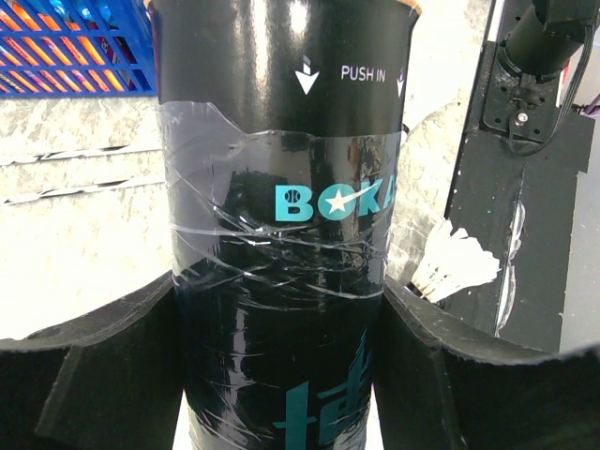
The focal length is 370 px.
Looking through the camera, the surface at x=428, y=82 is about 39.6 centimetres away.
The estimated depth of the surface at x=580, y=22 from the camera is 30.7 centimetres.
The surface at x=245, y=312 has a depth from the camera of 8.4 centimetres.
